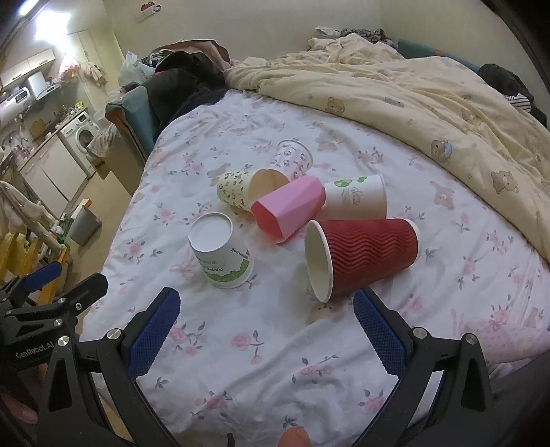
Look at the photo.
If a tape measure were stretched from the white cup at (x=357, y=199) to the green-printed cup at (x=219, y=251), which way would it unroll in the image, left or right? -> left
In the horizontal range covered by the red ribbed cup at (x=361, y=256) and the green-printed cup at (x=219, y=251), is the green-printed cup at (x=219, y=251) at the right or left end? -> left
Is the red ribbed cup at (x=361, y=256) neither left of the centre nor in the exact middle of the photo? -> yes
